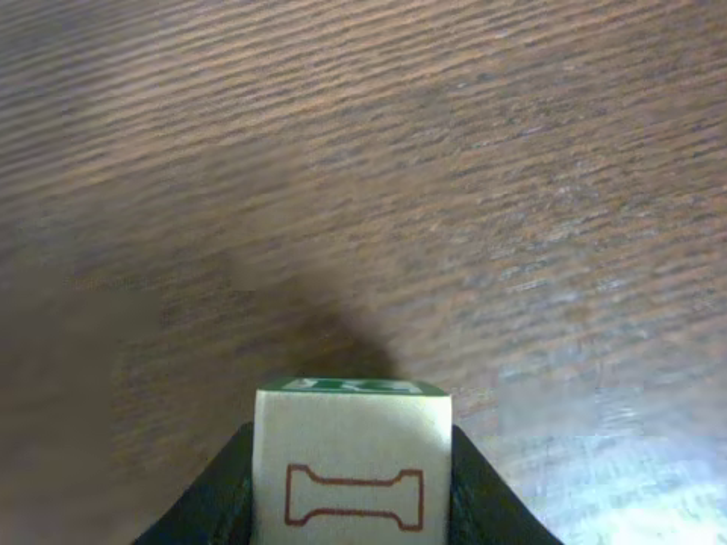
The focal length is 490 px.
- Depth of the bone-marked block at column 353, row 488 from the viewer?
- 0.073 m
- Given 0.03 m, is the spot at pixel column 341, row 476 nearer the camera than that?
- nope
- What's the depth of the spot at pixel column 164, row 451 in this frame?
- 0.108 m
